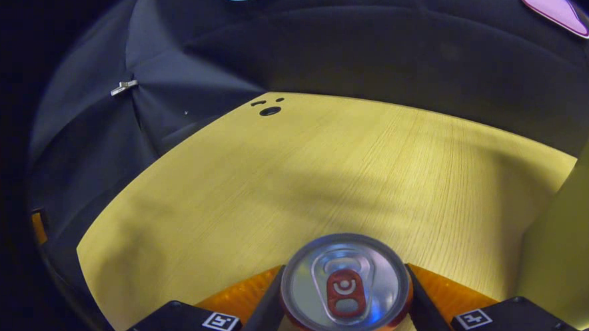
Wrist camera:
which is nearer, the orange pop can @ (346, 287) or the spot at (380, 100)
The orange pop can @ (346, 287).

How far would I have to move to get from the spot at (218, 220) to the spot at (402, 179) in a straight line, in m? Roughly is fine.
0.26 m.

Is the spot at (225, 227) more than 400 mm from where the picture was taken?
No.

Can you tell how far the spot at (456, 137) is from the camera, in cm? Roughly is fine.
31 cm.

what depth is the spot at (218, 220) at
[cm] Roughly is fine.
27 cm.

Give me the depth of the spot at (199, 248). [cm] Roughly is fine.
24 cm.

